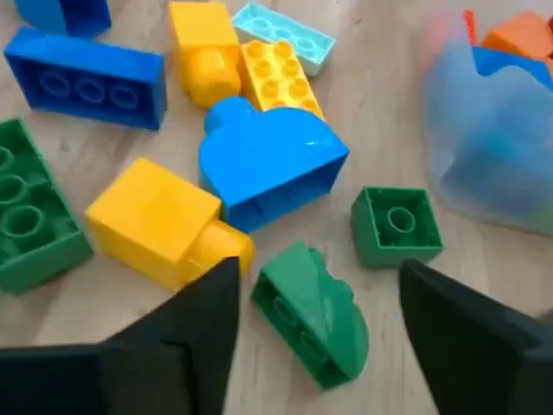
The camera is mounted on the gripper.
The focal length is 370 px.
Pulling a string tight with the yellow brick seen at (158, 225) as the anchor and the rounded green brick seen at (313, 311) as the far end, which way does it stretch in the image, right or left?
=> right
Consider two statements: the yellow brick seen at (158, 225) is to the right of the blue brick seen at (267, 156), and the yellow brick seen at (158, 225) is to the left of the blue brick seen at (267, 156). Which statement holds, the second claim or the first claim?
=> the second claim
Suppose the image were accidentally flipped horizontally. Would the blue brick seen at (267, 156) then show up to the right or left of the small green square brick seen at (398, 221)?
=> right
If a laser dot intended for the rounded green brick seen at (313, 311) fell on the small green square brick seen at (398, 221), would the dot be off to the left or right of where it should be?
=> right
